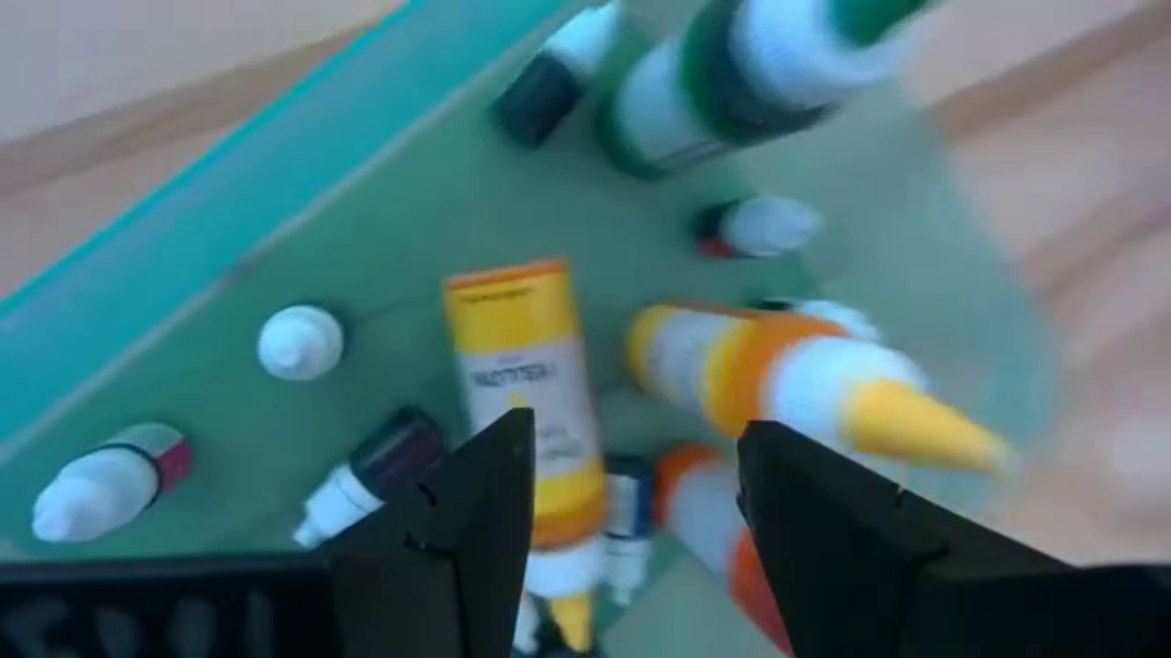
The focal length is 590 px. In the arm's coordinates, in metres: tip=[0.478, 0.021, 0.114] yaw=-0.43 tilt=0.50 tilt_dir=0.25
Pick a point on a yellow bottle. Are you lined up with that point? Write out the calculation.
Yellow bottle: pixel (509, 304)
Spot straight below the gripper: (544, 396)
Gap right in the picture ≈ -0.010 m
Gap up in the picture ≈ 0.026 m
Picture right, in the arm's axes = (cos(yaw), sin(yaw)) = (cos(-0.43), sin(-0.43)) = (0.909, -0.417)
Picture up, in the arm's axes = (-sin(yaw), cos(yaw)) = (0.417, 0.909)
Move = gap right × picture right + gap up × picture up = -0.010 × (0.909, -0.417) + 0.026 × (0.417, 0.909) = (0.002, 0.028) m
New position = tip + move = (0.478, 0.021) + (0.002, 0.028) = (0.480, 0.049) m
Length of the move = √(0.002² + 0.028²) = 0.028 m
Lined up (within 0.02 m)? 0.028 ≥ 0.02, so no
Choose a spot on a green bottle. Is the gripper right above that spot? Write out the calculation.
Green bottle: pixel (754, 74)
Spot straight below the gripper: (544, 396)
Gap right in the picture ≈ 0.024 m
Gap up in the picture ≈ 0.070 m
Picture right, in the arm's axes = (cos(yaw), sin(yaw)) = (cos(-0.43), sin(-0.43)) = (0.909, -0.417)
Picture up, in the arm's axes = (-sin(yaw), cos(yaw)) = (0.417, 0.909)
Move = gap right × picture right + gap up × picture up = 0.024 × (0.909, -0.417) + 0.070 × (0.417, 0.909) = (0.051, 0.054) m
New position = tip + move = (0.478, 0.021) + (0.051, 0.054) = (0.529, 0.075) m
Length of the move = √(0.051² + 0.054²) = 0.074 m
Lined up (within 0.02 m)? 0.074 ≥ 0.02, so no
